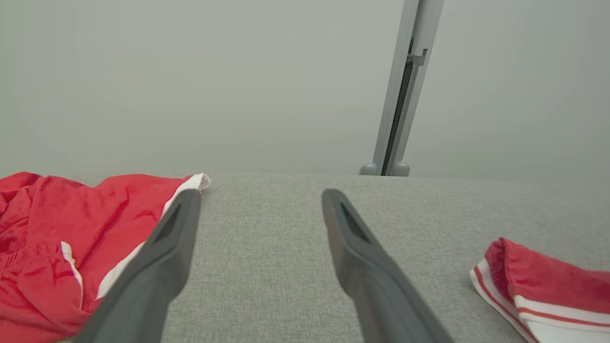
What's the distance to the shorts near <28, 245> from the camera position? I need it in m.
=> 0.238 m
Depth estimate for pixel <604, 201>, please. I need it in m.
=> 0.449 m
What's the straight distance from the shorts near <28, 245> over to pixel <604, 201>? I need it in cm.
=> 66.5 cm
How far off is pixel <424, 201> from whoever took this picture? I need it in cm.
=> 40.9 cm
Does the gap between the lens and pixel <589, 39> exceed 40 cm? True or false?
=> True
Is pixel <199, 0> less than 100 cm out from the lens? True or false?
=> True
